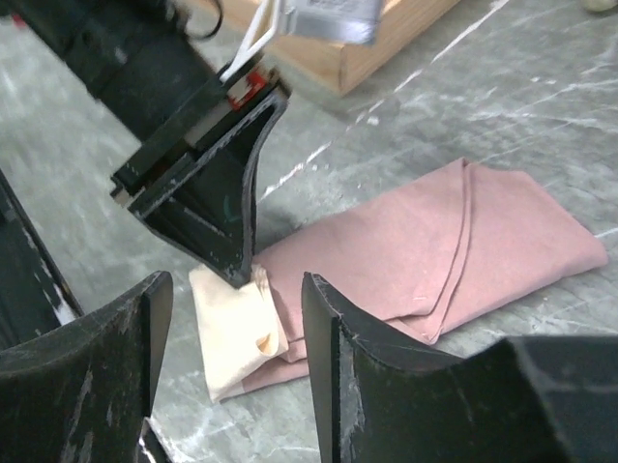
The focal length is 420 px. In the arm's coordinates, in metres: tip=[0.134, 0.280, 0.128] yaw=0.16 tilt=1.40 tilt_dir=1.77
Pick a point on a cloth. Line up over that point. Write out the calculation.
Cloth: pixel (466, 239)
Going straight down, the gripper lands at: (285, 352)
Gap right in the picture ≈ 0.111 m
Gap up in the picture ≈ 0.063 m
Picture right, in the arm's axes = (cos(yaw), sin(yaw)) = (cos(0.16), sin(0.16)) = (0.987, 0.159)
Picture up, in the arm's axes = (-sin(yaw), cos(yaw)) = (-0.159, 0.987)
Move = gap right × picture right + gap up × picture up = 0.111 × (0.987, 0.159) + 0.063 × (-0.159, 0.987) = (0.100, 0.080) m
Goal = tip + move = (0.134, 0.280) + (0.100, 0.080) = (0.234, 0.360) m
Distance to move = √(0.100² + 0.080²) = 0.128 m
Lined up before the move (within 0.02 m)? 0.128 ≥ 0.02, so no
